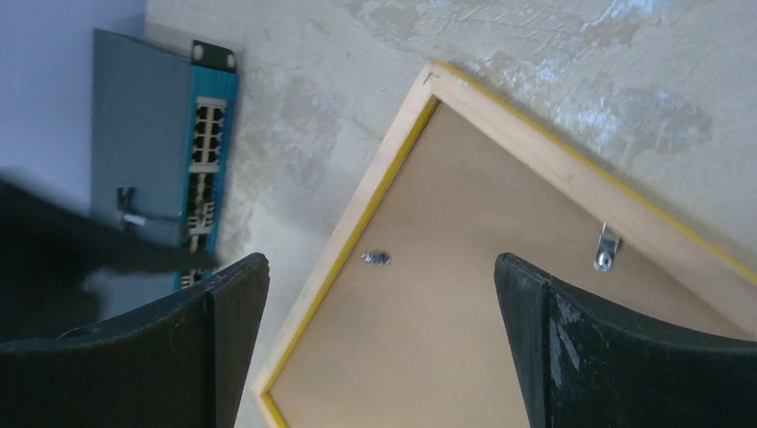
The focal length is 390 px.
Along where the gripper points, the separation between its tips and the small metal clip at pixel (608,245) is 21 mm.
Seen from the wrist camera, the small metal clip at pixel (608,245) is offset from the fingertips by 105 mm to the right.
